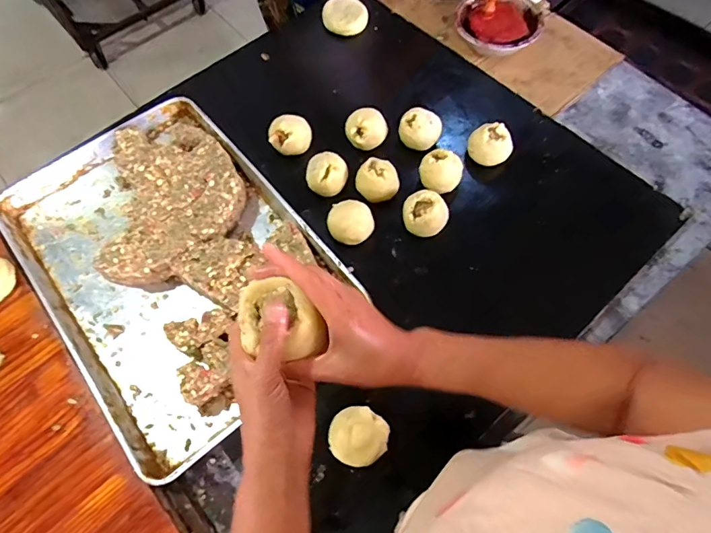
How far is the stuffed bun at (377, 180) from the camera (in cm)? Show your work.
Edge pixels: (376, 157), (376, 203)
Physical span ≈ 8.2 cm
Span in pixels = 203 − 157 = 46 px
Focal length ≈ 430 px
Distance = focal length × physical span / span in pixels = 430 × 8.2 / 46 = 76.7 cm
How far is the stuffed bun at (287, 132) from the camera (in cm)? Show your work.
Edge pixels: (267, 134), (312, 134)
Physical span ≈ 8.5 cm
Span in pixels = 312 − 267 = 45 px
Distance = focal length × physical span / span in pixels = 430 × 8.5 / 45 = 81.2 cm
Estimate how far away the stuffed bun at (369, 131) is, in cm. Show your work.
Edge pixels: (366, 107), (366, 151)
Physical span ≈ 8.3 cm
Span in pixels = 151 − 107 = 44 px
Distance = focal length × physical span / span in pixels = 430 × 8.3 / 44 = 81.1 cm
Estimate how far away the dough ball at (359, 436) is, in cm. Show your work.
Edge pixels: (327, 435), (389, 435)
Physical span ≈ 8.9 cm
Span in pixels = 389 − 327 = 62 px
Distance = focal length × physical span / span in pixels = 430 × 8.9 / 62 = 61.7 cm
